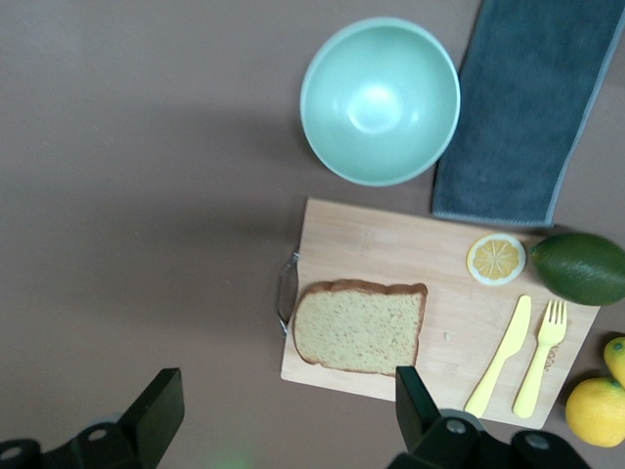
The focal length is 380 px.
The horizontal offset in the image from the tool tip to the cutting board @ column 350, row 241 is 5.1 cm right.
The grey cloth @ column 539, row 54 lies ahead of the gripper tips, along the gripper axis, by 19.3 cm.
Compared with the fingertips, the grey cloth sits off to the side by 21.4 cm right.
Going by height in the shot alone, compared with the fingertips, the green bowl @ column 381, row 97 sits higher.
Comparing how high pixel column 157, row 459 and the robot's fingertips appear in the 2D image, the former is lower.
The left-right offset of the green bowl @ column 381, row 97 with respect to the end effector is 7.6 cm right.
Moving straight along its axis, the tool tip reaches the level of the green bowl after 21.2 cm.
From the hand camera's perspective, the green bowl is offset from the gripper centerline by 16.7 cm up.
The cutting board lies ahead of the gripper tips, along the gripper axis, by 24.6 cm.
